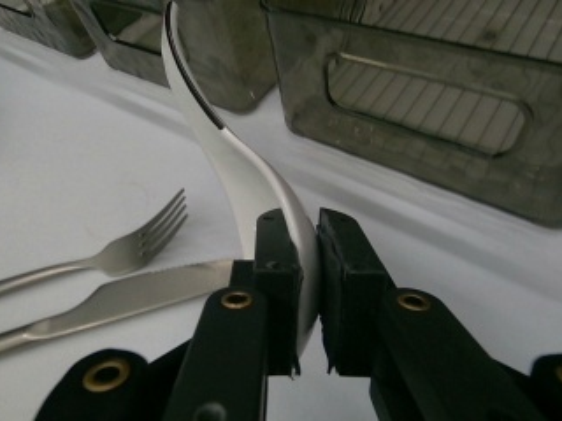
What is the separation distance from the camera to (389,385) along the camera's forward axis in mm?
68

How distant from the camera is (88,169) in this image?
236 millimetres

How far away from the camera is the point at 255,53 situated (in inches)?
8.80

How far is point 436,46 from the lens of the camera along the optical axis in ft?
0.447

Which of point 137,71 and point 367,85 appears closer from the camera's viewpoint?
point 367,85

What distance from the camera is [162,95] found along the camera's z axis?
265 millimetres

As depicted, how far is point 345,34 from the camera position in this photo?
0.509ft

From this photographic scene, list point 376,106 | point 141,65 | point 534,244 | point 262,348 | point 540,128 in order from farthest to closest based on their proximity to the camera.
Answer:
point 141,65, point 376,106, point 534,244, point 540,128, point 262,348

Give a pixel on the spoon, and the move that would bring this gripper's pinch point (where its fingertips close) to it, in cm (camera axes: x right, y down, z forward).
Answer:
(227, 149), offset (-2.0, -2.7, 0.4)

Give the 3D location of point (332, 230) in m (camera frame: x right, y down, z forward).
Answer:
(0.012, 0.005, 0.090)

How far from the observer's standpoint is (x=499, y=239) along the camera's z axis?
0.169 m

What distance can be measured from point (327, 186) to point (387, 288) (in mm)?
128

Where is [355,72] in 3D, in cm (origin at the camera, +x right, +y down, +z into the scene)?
(4.8, -8.9, 24.8)

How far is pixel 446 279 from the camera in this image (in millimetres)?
162

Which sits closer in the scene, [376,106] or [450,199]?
[450,199]

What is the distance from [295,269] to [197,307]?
0.362 ft

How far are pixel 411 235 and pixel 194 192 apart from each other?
115 mm

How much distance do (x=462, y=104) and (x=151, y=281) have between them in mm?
191
